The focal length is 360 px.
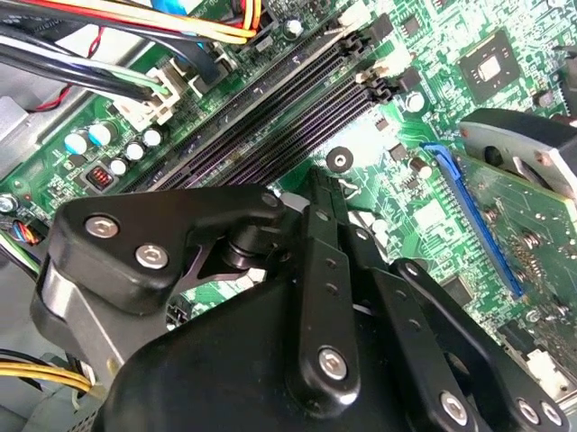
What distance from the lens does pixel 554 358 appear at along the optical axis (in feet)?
0.642

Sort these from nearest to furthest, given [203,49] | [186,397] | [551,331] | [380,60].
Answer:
[186,397] < [203,49] < [380,60] < [551,331]

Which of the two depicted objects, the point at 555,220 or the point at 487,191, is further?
the point at 487,191

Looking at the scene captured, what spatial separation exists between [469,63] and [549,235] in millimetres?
76

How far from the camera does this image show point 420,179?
0.165 metres

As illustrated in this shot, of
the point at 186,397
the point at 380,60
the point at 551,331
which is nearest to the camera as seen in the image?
the point at 186,397

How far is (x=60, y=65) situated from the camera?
8.5cm

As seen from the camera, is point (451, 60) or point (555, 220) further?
point (451, 60)

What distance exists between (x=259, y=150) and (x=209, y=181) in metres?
0.025

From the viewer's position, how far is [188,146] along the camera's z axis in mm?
136

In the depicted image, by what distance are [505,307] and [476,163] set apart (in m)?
0.122

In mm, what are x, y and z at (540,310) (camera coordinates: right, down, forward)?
(129, 50, 180)

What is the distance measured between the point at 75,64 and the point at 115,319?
63mm

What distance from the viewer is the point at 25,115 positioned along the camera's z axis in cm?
13.7

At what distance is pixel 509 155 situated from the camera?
112 millimetres

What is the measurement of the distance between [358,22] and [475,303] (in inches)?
6.57

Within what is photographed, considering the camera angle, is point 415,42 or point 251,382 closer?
point 251,382

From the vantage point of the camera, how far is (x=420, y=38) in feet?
0.455

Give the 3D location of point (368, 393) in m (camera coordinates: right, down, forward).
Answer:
(0.016, 0.036, 0.070)

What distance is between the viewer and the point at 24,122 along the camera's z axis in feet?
0.459

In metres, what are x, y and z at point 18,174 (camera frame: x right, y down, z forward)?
(-0.108, -0.016, 0.141)

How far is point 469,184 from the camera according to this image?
0.489 ft

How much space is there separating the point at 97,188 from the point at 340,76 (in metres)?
0.106
